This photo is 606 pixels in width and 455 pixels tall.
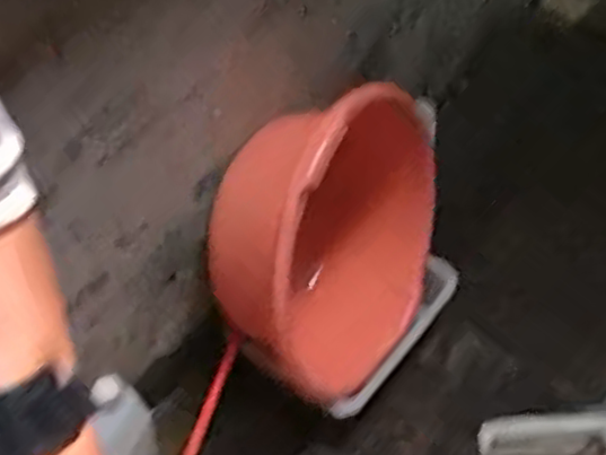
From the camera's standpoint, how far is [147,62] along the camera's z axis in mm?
965

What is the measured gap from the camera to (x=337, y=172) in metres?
1.377

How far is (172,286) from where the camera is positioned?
1213 millimetres

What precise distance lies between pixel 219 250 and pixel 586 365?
632 millimetres

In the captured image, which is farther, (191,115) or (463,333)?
(463,333)

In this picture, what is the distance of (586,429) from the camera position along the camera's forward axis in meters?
0.839

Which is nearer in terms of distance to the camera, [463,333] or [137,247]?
[137,247]

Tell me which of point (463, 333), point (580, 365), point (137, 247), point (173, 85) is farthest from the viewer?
point (463, 333)

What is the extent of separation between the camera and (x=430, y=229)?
54.59 inches

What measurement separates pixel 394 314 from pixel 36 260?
41.68 inches

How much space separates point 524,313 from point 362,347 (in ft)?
0.949

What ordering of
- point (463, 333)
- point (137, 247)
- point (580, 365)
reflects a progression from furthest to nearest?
point (463, 333)
point (580, 365)
point (137, 247)

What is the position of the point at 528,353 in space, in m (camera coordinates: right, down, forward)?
(0.395, 0.221, 1.389)

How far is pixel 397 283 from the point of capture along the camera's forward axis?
1397 mm

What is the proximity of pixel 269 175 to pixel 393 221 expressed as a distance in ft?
1.281

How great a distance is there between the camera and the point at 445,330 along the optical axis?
1.476 m

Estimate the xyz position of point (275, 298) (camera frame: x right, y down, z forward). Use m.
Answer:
(-0.036, 0.096, 1.078)

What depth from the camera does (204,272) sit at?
4.071ft

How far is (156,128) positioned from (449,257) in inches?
26.29

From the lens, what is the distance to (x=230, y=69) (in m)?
1.036

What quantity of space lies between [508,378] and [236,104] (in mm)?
705

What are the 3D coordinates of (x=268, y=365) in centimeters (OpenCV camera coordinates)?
(-5.7, 23.0, 134.0)

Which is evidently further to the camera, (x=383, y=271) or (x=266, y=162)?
(x=383, y=271)
